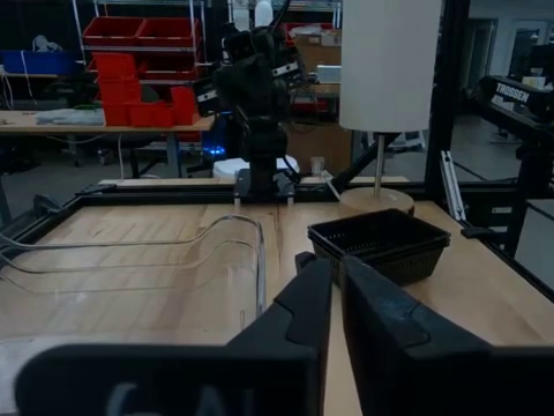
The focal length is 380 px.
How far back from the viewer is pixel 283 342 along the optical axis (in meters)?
0.06

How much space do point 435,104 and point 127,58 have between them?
6.120 ft

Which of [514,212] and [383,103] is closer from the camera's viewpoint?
[383,103]

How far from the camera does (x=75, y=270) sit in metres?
0.54

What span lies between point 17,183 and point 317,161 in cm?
255.4

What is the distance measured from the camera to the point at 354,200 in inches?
27.94

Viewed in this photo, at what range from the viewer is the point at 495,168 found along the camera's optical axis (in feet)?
10.40

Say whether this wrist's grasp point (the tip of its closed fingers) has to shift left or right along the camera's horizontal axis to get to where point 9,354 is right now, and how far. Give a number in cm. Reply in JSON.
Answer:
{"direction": "left", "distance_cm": 28.1}

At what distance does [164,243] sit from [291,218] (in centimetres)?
22.9

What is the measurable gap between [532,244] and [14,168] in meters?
4.26

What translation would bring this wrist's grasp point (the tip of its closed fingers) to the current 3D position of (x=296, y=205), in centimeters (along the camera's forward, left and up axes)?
(66.9, -2.2, 2.6)

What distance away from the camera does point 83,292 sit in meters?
0.49

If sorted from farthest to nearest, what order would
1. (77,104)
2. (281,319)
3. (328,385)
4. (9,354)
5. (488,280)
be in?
1. (77,104)
2. (488,280)
3. (9,354)
4. (328,385)
5. (281,319)

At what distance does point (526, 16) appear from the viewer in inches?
163.85

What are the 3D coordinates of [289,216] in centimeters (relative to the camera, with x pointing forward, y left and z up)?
(71.7, -2.4, -1.7)

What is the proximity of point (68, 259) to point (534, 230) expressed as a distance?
9.807 feet

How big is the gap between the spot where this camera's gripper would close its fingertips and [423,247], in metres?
0.40

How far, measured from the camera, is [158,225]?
683 millimetres

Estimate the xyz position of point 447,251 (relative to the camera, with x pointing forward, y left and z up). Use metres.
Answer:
(0.577, -0.273, -0.069)

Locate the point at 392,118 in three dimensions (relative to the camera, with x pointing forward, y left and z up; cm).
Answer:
(60.7, -19.3, 14.8)

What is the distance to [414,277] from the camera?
0.49 m

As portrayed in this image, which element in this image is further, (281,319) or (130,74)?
(130,74)

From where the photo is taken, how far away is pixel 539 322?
0.41 m

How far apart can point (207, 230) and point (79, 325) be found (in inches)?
10.62

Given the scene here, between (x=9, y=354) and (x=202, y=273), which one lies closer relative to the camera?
(x=9, y=354)

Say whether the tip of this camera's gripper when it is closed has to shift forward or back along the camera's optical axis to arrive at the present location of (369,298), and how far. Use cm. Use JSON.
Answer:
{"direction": "back", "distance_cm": 3.1}

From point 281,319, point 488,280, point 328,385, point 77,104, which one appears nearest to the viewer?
point 281,319
